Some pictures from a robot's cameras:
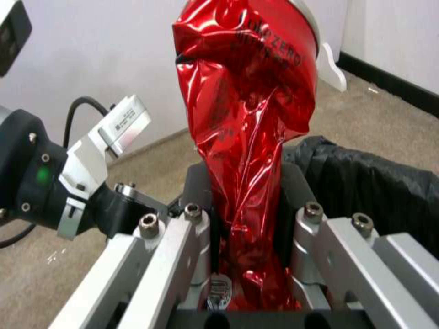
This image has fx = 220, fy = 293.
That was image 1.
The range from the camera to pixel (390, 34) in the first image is 30 inches.
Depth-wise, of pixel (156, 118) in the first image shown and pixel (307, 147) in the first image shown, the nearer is pixel (307, 147) in the first image shown.
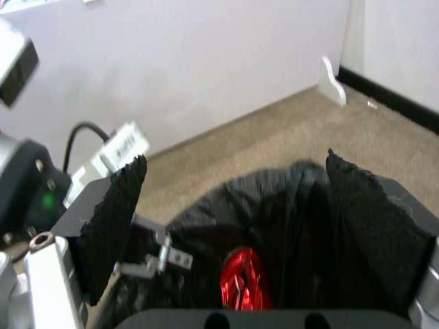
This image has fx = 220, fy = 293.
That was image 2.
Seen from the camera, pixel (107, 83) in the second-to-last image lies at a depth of 25 inches.
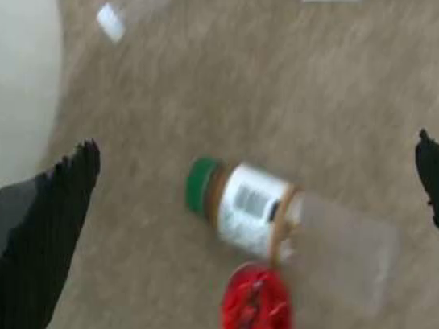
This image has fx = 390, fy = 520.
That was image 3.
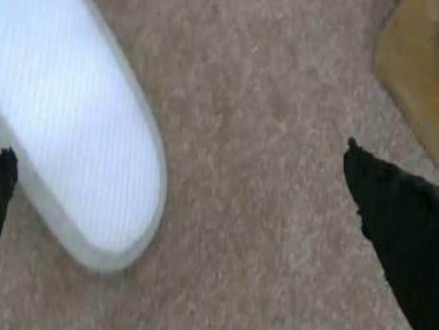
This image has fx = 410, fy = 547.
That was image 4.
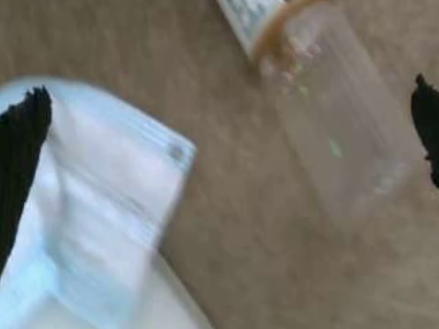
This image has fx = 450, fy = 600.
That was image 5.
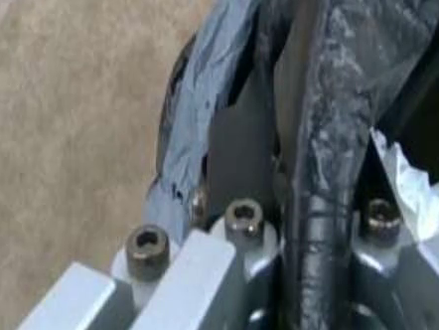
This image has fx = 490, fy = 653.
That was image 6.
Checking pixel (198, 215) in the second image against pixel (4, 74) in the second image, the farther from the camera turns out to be pixel (198, 215) in the second image.
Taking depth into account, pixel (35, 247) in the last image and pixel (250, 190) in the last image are 15 inches apart.
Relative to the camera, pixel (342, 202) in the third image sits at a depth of 13 inches.
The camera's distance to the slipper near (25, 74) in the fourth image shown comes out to 7 inches.
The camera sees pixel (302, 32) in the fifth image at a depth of 9 inches.
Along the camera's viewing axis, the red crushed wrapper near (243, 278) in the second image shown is 9 inches out.
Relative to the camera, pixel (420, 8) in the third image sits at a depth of 14 inches.
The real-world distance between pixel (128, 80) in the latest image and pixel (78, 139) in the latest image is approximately 3 inches.
